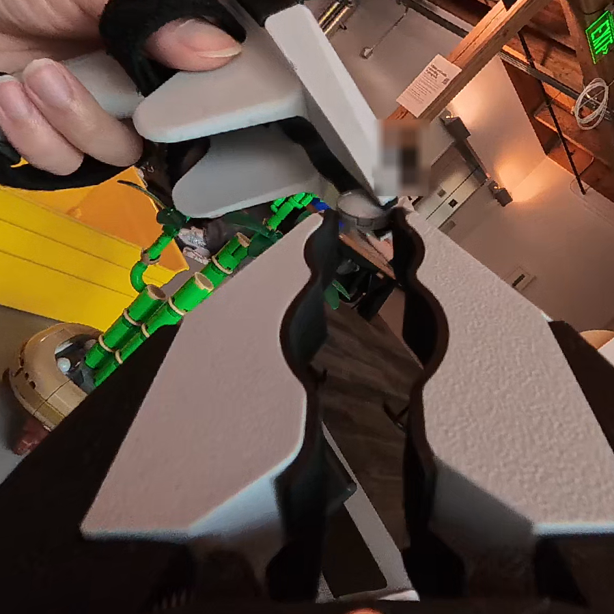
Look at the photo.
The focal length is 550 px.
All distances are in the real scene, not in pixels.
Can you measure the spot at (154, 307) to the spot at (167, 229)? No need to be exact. ~6 cm
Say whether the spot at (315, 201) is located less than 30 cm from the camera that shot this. no
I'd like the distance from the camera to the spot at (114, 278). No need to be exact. ~50 cm
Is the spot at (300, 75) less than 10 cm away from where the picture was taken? no
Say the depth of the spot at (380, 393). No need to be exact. ~370 cm
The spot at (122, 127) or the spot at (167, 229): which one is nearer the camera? the spot at (122, 127)
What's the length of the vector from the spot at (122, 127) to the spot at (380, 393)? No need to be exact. ~360 cm
